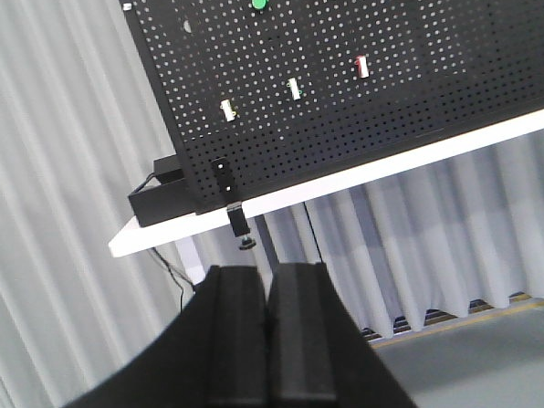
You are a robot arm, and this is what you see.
**Question:** Quick one: depth of the spot at 133,89?
**Answer:** approximately 1.5 m

**Question:** From the camera, how far is the spot at 269,296?
**Answer:** approximately 0.1 m

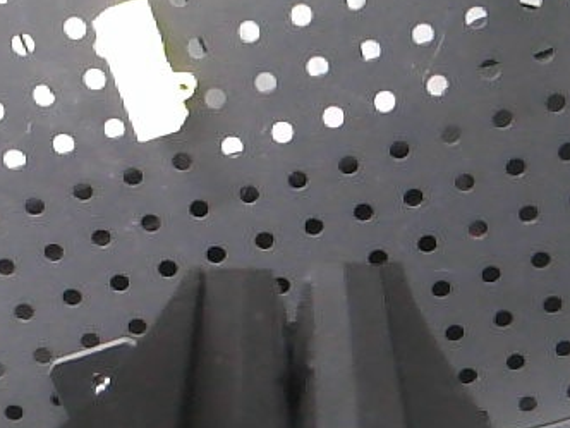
**Question:** Quick one: depth of the spot at 141,380?
**Answer:** approximately 0.1 m

**Question:** From the camera, how far is the spot at 296,421?
**Answer:** approximately 0.1 m

